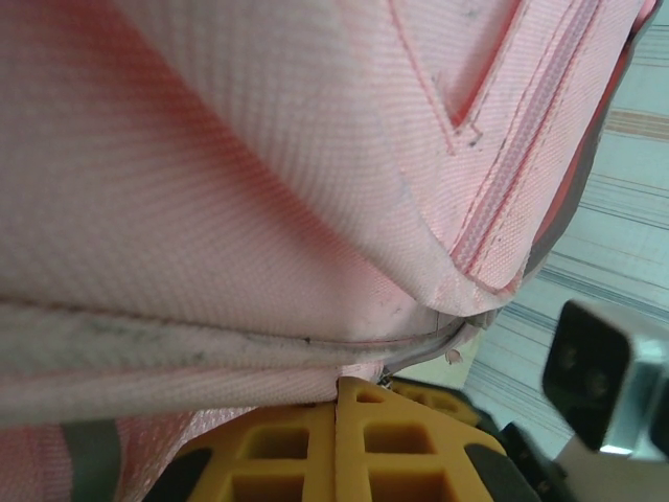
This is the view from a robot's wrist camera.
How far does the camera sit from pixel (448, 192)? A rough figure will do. Approximately 8 centimetres.
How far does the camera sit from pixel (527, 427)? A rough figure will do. Approximately 64 centimetres.
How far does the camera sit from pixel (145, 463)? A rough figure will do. Approximately 7 centimetres.
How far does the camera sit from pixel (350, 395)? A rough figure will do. Approximately 8 centimetres.
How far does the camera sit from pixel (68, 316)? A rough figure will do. Approximately 4 centimetres.
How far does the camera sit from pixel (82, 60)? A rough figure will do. Approximately 4 centimetres.
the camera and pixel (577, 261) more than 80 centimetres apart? No.
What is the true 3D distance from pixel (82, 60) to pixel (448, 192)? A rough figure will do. Approximately 7 centimetres.
